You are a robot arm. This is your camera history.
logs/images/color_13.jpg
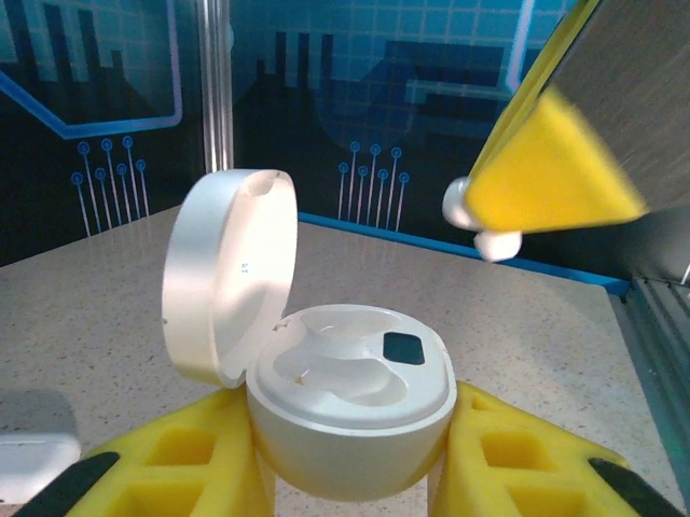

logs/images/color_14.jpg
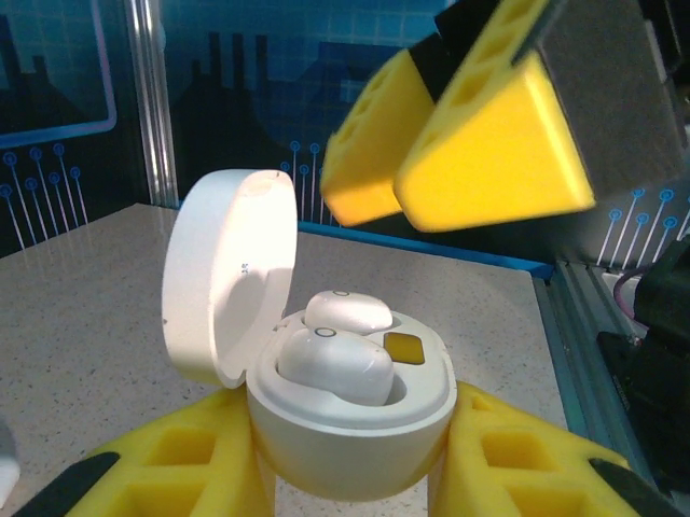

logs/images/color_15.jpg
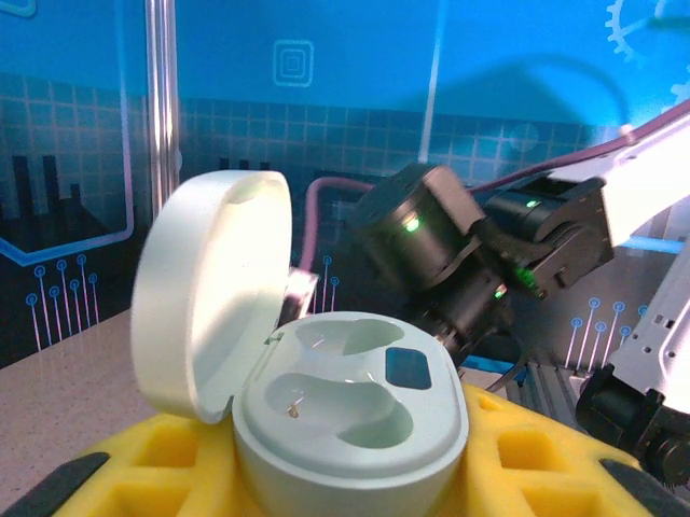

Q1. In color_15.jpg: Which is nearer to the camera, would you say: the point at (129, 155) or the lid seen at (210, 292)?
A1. the lid seen at (210, 292)

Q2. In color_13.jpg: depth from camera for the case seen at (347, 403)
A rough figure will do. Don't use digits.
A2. three inches

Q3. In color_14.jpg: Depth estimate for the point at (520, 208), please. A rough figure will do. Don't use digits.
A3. four inches

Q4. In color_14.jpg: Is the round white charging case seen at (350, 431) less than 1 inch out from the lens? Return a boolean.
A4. false

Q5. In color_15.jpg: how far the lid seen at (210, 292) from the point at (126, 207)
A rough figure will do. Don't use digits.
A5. thirty-two inches

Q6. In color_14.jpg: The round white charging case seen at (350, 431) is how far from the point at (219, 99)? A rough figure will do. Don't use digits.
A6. thirty inches

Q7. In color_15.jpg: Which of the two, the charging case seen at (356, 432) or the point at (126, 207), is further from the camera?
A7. the point at (126, 207)

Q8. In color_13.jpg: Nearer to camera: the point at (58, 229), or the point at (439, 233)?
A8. the point at (58, 229)

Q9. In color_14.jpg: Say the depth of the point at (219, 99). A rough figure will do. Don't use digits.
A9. twenty-nine inches

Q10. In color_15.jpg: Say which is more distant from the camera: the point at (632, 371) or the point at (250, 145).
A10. the point at (250, 145)

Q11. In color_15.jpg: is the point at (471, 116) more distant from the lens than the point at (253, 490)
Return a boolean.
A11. true

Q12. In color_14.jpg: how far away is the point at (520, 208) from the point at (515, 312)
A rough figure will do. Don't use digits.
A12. eighteen inches

